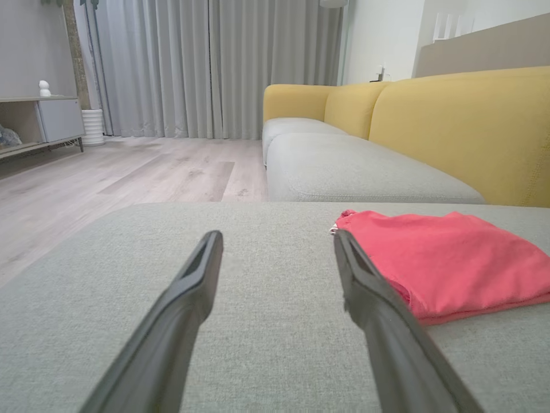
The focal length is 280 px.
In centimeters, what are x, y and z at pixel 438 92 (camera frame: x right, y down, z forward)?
(61.8, -43.3, 105.1)

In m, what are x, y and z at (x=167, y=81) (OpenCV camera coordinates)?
(-1.309, -1.521, 3.453)

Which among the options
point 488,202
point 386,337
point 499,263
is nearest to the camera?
point 386,337

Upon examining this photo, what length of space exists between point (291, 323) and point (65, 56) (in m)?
3.610

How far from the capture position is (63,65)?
8.944 ft

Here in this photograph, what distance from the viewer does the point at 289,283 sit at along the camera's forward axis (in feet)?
0.912

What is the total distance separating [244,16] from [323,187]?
3.362m

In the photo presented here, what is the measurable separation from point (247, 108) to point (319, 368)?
12.143ft

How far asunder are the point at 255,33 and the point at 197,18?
66.9 centimetres

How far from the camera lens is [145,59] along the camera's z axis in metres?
3.353

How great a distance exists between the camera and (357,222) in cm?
32.9

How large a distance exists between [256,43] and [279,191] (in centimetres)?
315.0

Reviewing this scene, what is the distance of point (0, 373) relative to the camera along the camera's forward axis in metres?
0.189

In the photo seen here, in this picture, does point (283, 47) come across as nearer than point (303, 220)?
No

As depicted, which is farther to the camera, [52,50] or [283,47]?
[283,47]

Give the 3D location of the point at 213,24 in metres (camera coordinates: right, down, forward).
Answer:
(-0.710, -2.102, 3.270)

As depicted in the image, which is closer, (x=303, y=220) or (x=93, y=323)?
(x=93, y=323)

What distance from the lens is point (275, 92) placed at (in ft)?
9.120

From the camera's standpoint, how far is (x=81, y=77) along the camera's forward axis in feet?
9.142

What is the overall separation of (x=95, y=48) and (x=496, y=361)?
14.104 ft

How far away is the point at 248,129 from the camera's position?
3.707 meters

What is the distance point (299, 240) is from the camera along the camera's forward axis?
35.6 centimetres

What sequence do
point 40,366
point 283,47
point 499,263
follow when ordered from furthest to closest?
point 283,47 > point 499,263 > point 40,366
